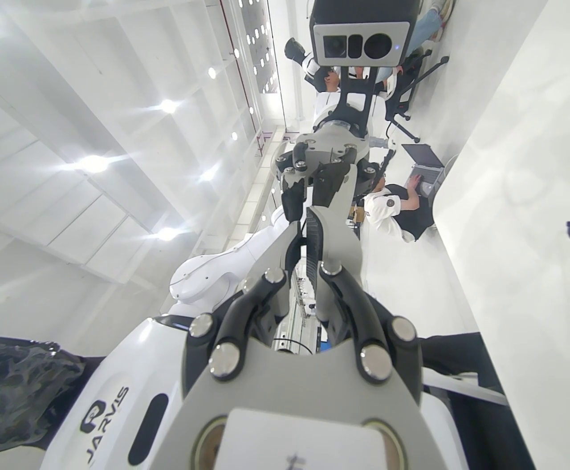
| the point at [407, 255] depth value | 2.24 meters |
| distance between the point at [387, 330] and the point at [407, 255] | 2.49 meters |
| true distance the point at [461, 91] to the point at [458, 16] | 0.63 meters |
